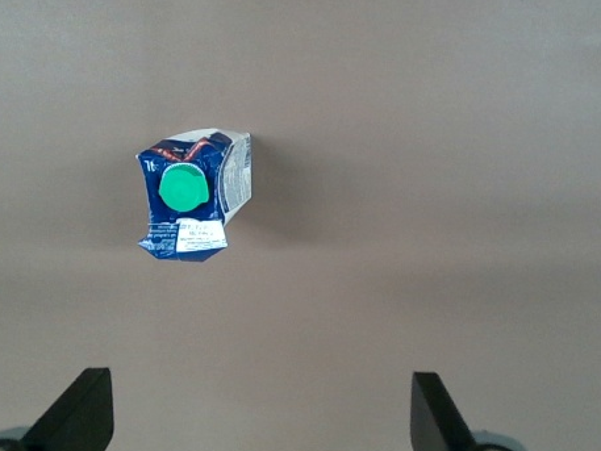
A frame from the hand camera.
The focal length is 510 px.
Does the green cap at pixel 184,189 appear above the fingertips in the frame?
Yes
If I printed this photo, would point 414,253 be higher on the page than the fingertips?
Yes
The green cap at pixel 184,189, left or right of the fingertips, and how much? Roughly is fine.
7 centimeters to the left
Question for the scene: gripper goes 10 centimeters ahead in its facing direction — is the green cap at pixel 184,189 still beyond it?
Yes
